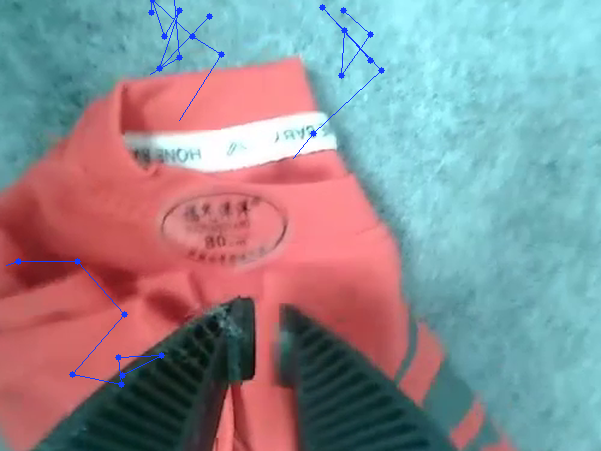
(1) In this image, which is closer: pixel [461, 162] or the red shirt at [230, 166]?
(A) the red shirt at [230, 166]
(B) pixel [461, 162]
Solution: (A) the red shirt at [230, 166]
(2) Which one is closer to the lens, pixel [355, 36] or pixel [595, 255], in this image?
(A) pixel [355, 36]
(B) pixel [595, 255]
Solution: (A) pixel [355, 36]
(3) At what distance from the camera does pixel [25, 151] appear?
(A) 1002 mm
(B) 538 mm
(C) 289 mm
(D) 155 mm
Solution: (D) 155 mm
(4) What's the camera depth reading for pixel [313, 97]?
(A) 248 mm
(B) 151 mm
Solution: (B) 151 mm
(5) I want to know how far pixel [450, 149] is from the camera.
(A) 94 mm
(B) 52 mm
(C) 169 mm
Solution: (C) 169 mm
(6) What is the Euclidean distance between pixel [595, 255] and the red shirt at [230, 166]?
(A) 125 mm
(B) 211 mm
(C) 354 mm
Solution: (A) 125 mm
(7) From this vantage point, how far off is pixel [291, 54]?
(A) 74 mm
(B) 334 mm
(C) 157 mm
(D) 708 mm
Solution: (C) 157 mm
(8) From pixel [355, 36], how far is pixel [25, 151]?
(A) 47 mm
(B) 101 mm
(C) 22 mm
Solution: (B) 101 mm
